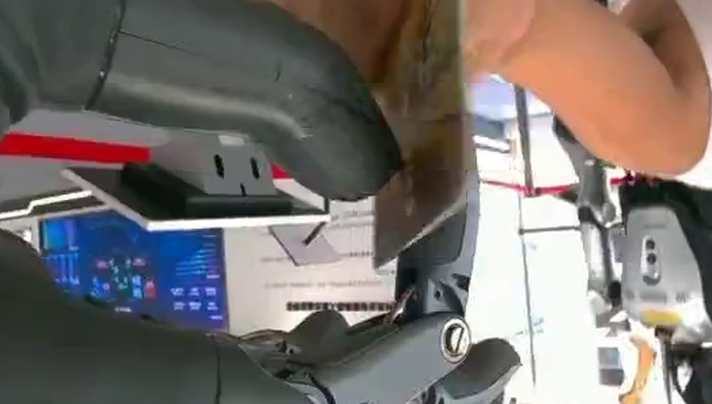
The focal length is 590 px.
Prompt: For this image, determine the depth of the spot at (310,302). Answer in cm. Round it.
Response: 580 centimeters.

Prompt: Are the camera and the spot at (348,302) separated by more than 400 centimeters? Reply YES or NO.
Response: YES.

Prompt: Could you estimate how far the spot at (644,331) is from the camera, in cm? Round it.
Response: 166 centimeters.

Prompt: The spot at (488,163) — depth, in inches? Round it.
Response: 210 inches.

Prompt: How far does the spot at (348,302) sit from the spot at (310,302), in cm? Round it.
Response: 43 centimeters.

